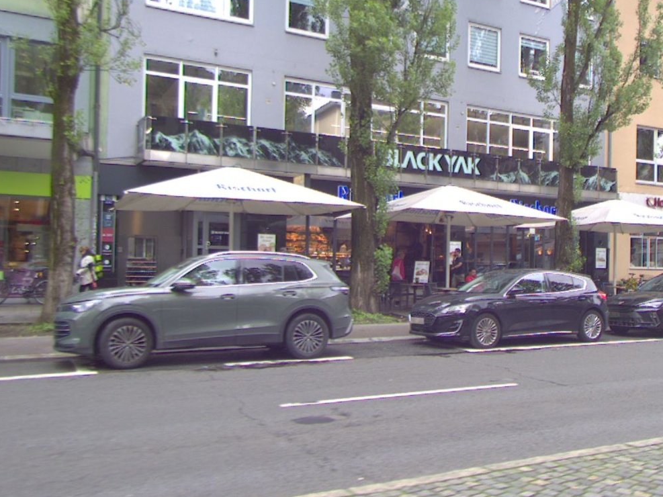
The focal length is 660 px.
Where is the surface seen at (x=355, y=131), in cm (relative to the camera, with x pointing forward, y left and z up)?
(1692, -62, 286)

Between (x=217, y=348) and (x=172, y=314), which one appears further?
(x=217, y=348)

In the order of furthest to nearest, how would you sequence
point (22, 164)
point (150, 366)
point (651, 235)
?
point (651, 235), point (22, 164), point (150, 366)

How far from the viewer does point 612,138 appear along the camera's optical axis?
1098 inches

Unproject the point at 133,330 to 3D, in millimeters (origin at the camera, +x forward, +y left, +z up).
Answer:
(9650, 2761, -1114)

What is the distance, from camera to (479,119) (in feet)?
92.4

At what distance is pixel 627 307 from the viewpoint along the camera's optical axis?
46.4ft

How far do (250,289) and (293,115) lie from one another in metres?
18.3

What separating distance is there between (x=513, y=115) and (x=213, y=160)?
43.8ft

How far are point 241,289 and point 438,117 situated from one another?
16633mm

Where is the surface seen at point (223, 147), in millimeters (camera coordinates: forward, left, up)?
(19933, 3143, 2858)

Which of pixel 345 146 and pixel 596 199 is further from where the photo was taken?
pixel 596 199

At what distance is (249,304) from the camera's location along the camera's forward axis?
1022 cm

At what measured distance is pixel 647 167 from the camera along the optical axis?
95.4ft

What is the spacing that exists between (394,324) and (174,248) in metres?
10.8

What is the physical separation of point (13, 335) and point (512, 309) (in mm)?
9125

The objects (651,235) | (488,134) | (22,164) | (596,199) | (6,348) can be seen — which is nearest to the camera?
(6,348)

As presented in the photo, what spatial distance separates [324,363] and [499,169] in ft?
52.2

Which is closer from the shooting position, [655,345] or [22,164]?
[655,345]

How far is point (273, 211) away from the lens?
21909 mm

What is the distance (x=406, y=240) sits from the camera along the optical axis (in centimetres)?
3336

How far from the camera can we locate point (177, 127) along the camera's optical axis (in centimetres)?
1943

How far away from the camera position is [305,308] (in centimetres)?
1056
